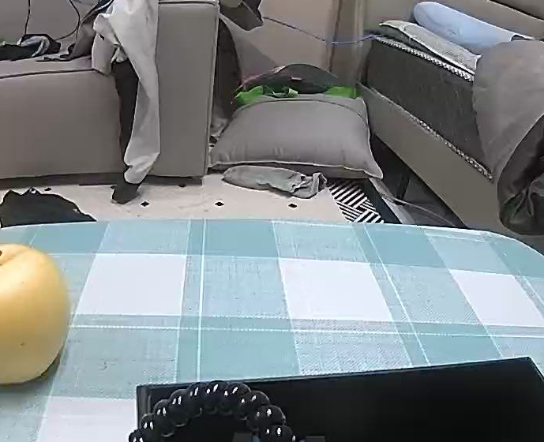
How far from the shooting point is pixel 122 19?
1037 mm

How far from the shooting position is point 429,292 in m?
0.37

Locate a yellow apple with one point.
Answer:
[4,313]

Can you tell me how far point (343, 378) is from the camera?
174 millimetres

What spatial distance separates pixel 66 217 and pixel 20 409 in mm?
957

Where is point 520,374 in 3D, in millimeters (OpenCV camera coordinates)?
(116, 66, 195)

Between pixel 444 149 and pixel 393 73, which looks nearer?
pixel 444 149

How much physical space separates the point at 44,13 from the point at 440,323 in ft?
5.44

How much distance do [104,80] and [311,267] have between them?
947mm

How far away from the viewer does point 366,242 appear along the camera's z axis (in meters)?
0.42

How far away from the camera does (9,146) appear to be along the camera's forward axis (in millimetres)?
1169

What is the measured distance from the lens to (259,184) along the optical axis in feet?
4.47

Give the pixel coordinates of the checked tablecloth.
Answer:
(353,284)

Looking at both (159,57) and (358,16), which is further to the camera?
(358,16)

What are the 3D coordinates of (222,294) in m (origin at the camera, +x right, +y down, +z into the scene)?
(-0.035, 0.050, 0.334)

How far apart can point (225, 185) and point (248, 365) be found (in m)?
1.12

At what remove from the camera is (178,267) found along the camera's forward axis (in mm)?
357

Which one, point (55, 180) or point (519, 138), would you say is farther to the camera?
point (55, 180)

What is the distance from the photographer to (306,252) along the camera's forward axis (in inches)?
15.59

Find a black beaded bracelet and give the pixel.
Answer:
(196, 425)
